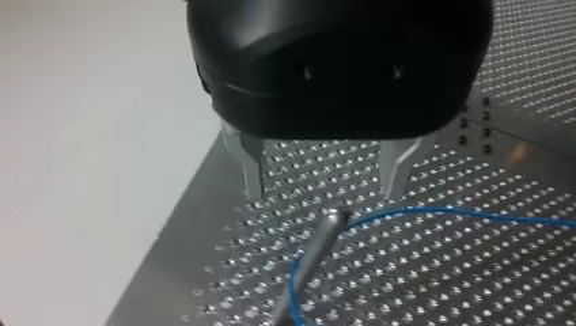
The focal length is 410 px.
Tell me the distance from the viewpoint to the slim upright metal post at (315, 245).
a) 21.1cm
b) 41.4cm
a)

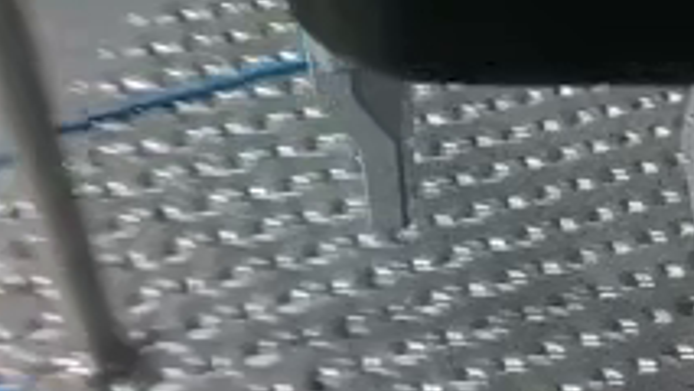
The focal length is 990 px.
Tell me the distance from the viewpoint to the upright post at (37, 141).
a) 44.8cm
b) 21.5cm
b)

